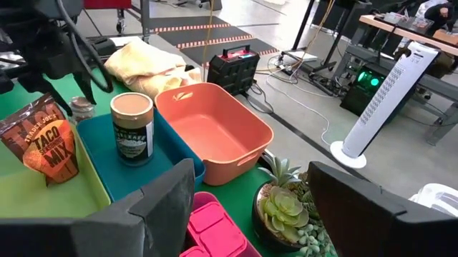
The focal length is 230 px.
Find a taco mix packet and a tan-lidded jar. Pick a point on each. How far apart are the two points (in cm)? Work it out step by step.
Taco mix packet: at (46, 145), depth ≈ 30.9 cm
Tan-lidded jar: at (132, 127), depth ≈ 32.9 cm
Difference across the image ≈ 11.0 cm
Depth difference = 32.9 - 30.9 = 2.0 cm
Total distance = sqrt(difference across the image^2 + depth difference^2) = sqrt(11.0^2 + 2.0^2) = 11.2 cm
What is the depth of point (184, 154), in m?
0.379
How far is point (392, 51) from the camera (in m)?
2.802
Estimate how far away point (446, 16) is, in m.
2.232
